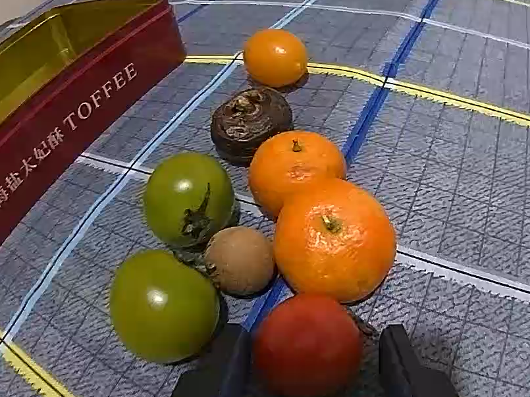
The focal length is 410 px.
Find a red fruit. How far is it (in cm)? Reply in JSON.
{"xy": [309, 341], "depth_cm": 10.1}
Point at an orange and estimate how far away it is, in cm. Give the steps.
Location: (335, 237)
Endpoints: (276, 226), (394, 252)
Apparent size = sqrt((394 - 276)**2 + (252 - 226)**2) = 121 px
Real size ~ 3.8 cm
Depth = focal length * real size / apparent size = 410 * 3.8 / 121 = 12.9 cm
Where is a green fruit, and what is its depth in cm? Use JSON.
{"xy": [163, 305], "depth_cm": 11.1}
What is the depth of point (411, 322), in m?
0.134
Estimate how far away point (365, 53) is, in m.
0.245
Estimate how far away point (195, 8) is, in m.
0.335
